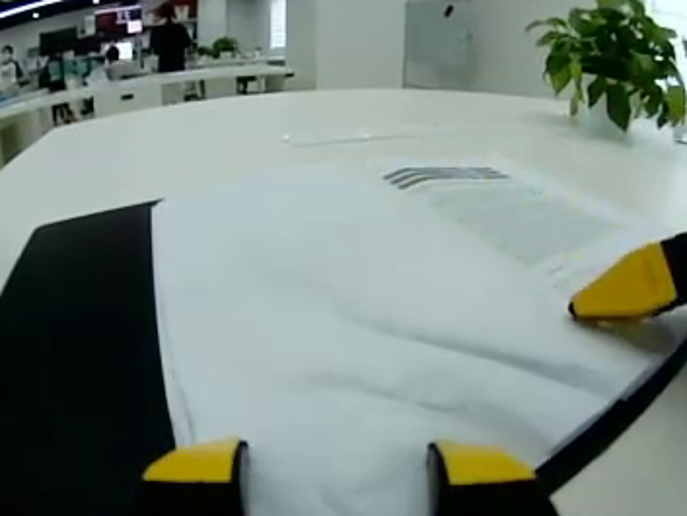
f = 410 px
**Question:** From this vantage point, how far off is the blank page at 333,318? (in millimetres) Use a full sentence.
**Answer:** The estimated depth of the blank page at 333,318 from the camera is 181 mm.

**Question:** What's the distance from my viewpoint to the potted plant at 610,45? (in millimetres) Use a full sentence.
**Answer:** The z-distance from the camera to the potted plant at 610,45 is 647 mm.

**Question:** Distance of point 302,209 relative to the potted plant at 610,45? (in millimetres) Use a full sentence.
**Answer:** distance from the potted plant at 610,45 to point 302,209 is roughly 812 mm

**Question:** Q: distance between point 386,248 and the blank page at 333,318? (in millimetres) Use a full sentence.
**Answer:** A straight line from point 386,248 to the blank page at 333,318 would be 68 mm long.

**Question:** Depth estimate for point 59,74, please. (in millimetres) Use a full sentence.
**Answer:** Looking through the camera, point 59,74 is about 4062 mm away.

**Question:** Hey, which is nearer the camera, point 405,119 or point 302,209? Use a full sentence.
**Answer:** Weighing point 405,119 against point 302,209 for camera distance, the nearer is point 302,209.

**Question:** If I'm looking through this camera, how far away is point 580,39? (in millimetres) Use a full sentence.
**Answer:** The distance from the camera to point 580,39 is 688 mm.

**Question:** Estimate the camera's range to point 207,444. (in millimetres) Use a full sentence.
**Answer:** Looking through the camera, point 207,444 is about 99 mm away.

